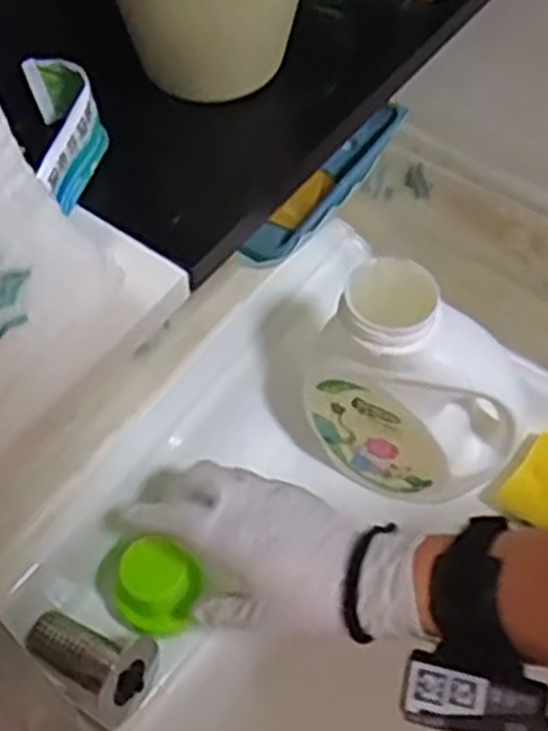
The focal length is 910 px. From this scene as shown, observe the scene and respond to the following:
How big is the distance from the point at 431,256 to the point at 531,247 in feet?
0.284

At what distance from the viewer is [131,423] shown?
62.7 cm

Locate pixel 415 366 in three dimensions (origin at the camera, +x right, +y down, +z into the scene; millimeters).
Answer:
(84, 0, 545)

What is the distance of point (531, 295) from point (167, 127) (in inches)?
13.82

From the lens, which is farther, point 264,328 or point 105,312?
point 264,328

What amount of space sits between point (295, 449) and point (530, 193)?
25.0cm

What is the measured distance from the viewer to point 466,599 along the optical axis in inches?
18.91

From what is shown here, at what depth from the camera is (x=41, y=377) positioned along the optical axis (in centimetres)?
30.0

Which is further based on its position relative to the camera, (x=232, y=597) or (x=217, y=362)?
(x=217, y=362)

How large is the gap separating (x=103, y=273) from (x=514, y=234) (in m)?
0.375

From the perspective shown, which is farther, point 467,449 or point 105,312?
point 467,449

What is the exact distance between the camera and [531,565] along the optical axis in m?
0.461

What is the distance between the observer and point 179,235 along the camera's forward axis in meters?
0.406

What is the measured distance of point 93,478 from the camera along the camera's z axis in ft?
2.028

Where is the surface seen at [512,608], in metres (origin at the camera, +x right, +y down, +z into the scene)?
(0.118, 0.121, 0.460)

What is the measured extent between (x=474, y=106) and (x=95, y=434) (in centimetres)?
32.6

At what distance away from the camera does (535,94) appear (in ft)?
1.811

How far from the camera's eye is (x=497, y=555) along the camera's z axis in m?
0.470

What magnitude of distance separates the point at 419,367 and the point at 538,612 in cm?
15.7

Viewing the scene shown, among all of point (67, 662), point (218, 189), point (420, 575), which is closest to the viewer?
point (218, 189)

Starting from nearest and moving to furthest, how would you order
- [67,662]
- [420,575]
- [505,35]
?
[420,575], [505,35], [67,662]

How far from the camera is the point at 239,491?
0.539 meters

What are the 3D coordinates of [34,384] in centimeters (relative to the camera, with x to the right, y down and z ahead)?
(-7.9, 0.6, 29.8)
